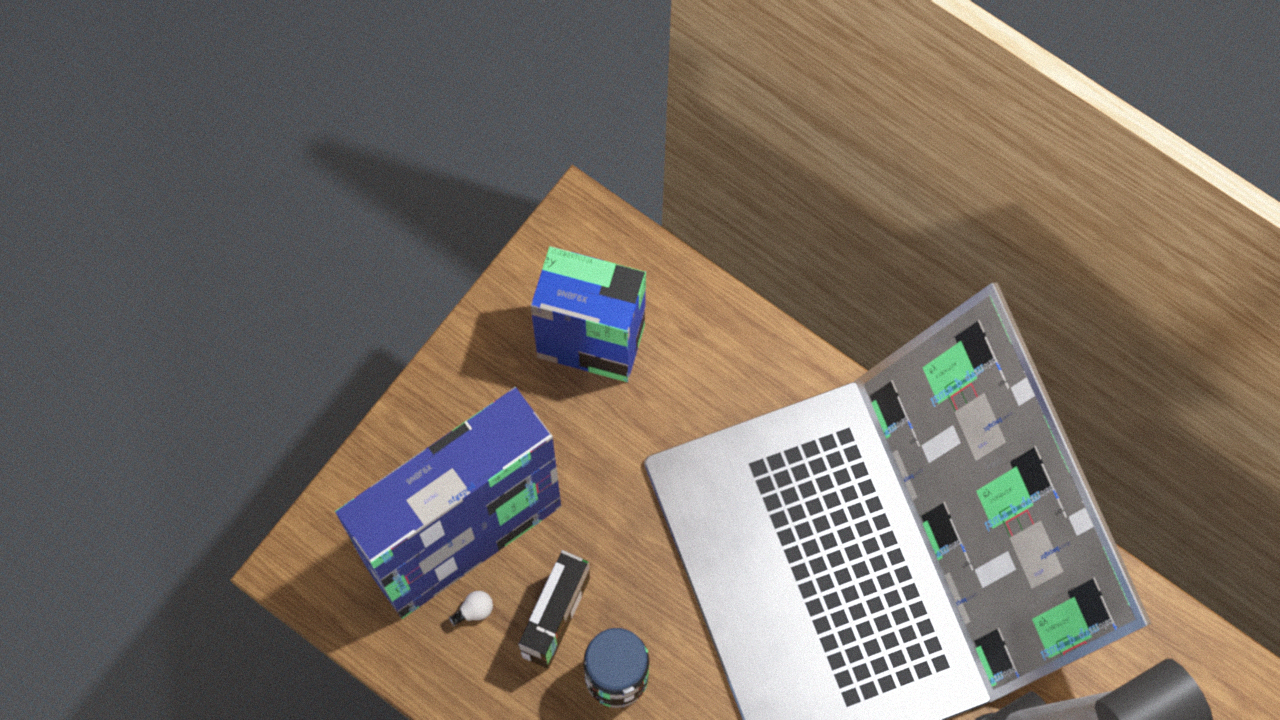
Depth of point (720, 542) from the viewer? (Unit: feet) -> Around 6.8 feet.
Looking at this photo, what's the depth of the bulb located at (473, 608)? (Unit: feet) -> About 6.7 feet from the camera.
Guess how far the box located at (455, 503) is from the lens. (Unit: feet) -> The camera is 6.0 feet from the box located at (455, 503).
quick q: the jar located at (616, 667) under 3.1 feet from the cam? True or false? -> false
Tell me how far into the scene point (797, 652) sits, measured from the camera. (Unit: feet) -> Depth: 6.7 feet.
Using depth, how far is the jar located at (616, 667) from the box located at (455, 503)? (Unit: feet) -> Just about 0.8 feet.
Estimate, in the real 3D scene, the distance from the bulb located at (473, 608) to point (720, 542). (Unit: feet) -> Just about 0.8 feet.
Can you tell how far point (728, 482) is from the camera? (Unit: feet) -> 6.9 feet or so.
